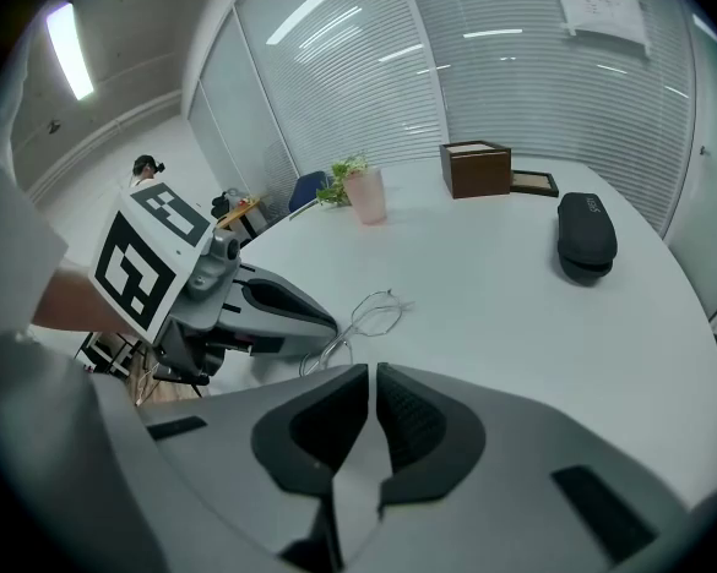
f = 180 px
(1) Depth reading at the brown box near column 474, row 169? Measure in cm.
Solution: 28.3
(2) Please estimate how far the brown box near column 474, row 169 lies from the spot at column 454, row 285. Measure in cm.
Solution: 27.6
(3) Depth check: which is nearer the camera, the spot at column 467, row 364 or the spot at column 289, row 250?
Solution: spot at column 467, row 364
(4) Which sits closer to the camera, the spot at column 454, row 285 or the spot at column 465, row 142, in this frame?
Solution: spot at column 454, row 285
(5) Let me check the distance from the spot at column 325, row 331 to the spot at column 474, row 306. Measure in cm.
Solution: 14.4
